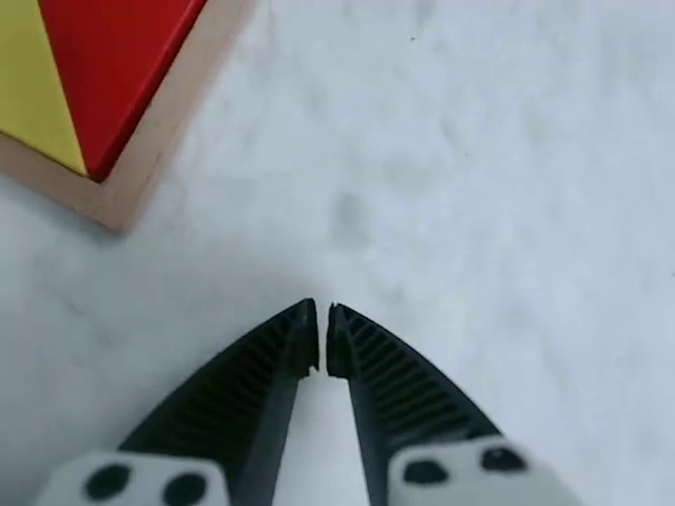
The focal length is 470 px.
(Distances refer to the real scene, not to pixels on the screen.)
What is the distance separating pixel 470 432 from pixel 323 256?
0.066 metres

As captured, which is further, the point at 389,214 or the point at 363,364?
the point at 389,214

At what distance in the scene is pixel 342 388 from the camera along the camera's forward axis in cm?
13.2

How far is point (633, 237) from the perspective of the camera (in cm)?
14.1

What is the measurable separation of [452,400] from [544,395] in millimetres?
55

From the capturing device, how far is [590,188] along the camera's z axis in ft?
0.465

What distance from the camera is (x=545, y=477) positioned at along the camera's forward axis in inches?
2.88

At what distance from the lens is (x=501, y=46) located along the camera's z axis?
145mm

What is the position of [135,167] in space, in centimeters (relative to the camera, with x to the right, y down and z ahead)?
(-5.6, -2.3, 12.7)

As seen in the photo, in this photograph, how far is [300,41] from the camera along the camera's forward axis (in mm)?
141

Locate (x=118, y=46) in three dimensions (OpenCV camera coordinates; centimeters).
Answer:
(-6.2, -5.6, 12.9)

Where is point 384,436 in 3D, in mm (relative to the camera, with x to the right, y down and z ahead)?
(7, 33, 85)

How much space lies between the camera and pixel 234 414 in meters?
0.090

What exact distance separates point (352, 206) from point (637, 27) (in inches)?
4.15

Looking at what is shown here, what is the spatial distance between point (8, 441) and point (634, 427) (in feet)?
0.566

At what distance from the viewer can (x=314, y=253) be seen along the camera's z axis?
5.34 inches

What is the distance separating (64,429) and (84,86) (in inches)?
3.61

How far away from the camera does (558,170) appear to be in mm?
142

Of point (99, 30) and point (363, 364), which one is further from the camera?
point (99, 30)

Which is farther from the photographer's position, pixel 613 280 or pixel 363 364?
pixel 613 280

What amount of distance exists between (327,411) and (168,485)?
64mm
